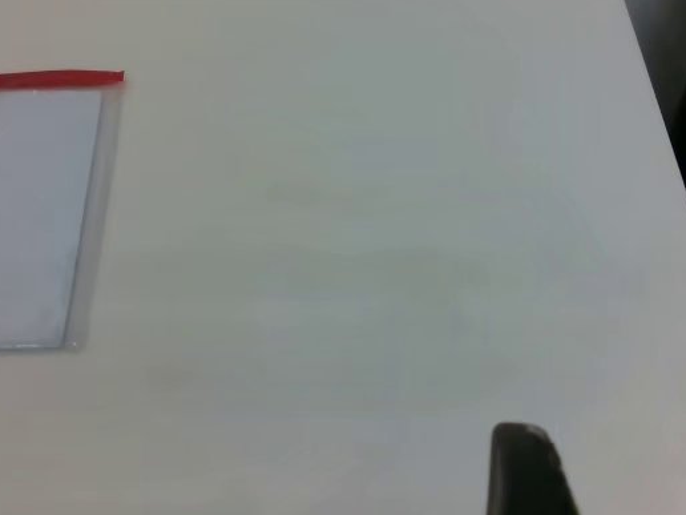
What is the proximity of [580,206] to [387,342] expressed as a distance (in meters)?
0.176

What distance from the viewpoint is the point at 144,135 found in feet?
1.998

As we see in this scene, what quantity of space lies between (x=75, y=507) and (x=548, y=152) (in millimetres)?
401

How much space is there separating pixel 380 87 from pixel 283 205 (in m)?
0.135

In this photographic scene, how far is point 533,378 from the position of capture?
50.9cm

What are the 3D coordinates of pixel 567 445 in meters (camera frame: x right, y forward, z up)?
(0.134, 0.487, -0.112)

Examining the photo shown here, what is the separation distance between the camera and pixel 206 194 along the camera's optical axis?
581 millimetres

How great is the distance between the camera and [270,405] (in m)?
0.499

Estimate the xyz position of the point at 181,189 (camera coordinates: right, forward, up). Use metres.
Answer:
(-0.116, 0.583, 0.049)

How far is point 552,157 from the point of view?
1.968 ft

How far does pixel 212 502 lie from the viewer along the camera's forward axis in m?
0.469

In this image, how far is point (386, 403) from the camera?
0.500 m

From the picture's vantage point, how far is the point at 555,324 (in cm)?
52.9

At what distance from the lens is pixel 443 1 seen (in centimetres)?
68.7

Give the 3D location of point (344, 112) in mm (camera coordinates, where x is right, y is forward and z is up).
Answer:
(2, 623, 112)

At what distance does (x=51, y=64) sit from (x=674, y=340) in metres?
0.504

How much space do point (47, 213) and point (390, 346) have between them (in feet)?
0.850

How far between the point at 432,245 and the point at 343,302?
3.01 inches
